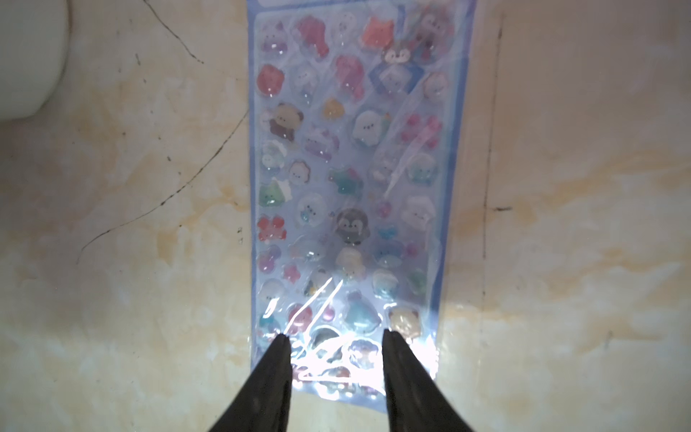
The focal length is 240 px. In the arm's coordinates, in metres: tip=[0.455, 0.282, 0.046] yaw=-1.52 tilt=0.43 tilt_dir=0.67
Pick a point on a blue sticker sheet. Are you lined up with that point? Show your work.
Blue sticker sheet: at (355, 169)
Spot straight below the gripper: (354, 312)
Error right in the picture ≈ -0.001 m
Error up in the picture ≈ 0.066 m
Picture right, in the arm's axes = (cos(yaw), sin(yaw)) = (cos(-1.52), sin(-1.52)) = (0.051, -0.999)
Picture up, in the arm's axes = (-sin(yaw), cos(yaw)) = (0.999, 0.051)
Move = error right × picture right + error up × picture up = -0.001 × (0.051, -0.999) + 0.066 × (0.999, 0.051) = (0.066, 0.004) m
Target = tip + move = (0.455, 0.282) + (0.066, 0.004) = (0.521, 0.286) m
Length of the move = √(0.066² + 0.004²) = 0.066 m
Lined up (within 0.02 m)? 0.066 ≥ 0.02, so no
